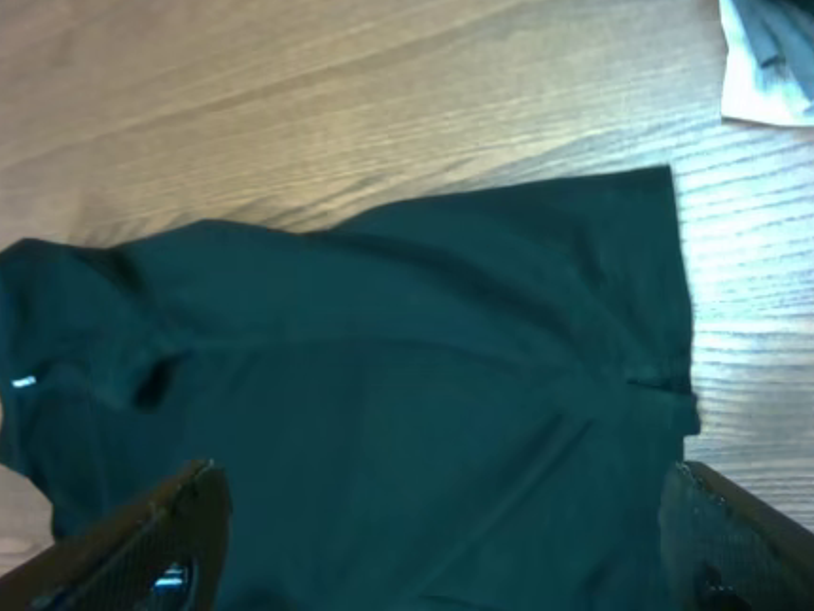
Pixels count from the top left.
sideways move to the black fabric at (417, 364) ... 0.020 m left.
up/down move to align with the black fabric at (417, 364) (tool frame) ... 0.163 m down.
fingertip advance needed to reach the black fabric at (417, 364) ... 0.284 m.
